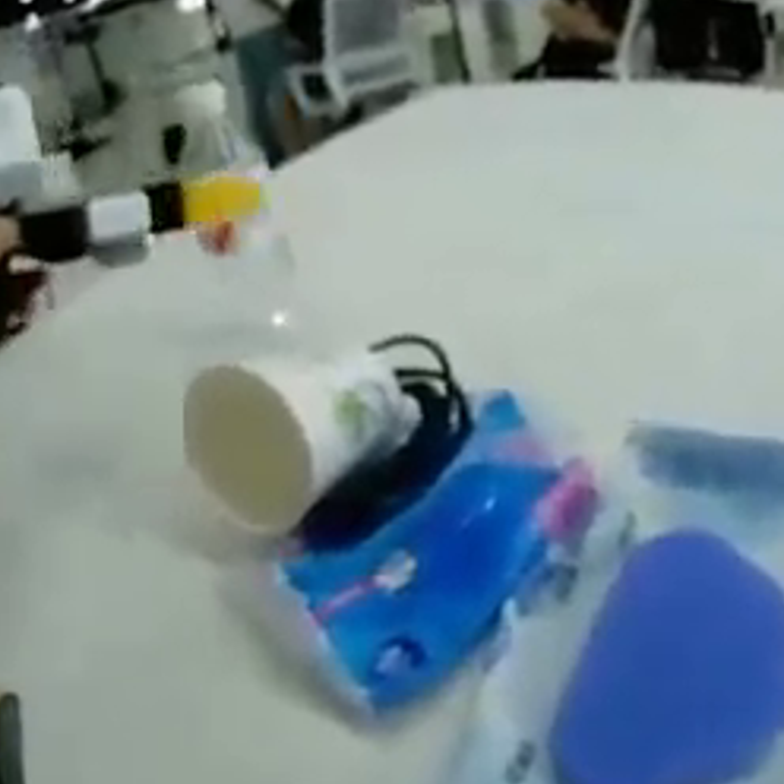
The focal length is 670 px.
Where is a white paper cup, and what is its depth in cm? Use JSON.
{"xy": [276, 431], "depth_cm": 25.4}
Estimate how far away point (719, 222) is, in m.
0.479
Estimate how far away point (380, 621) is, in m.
0.239
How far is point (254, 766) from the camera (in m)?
0.209
